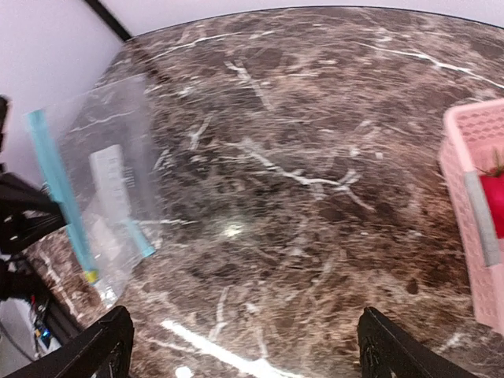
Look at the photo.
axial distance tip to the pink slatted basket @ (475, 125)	0.15 metres
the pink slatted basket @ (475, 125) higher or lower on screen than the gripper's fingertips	higher
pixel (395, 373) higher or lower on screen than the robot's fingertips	lower
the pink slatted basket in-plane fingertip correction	right by 0.24 metres, up by 0.06 metres
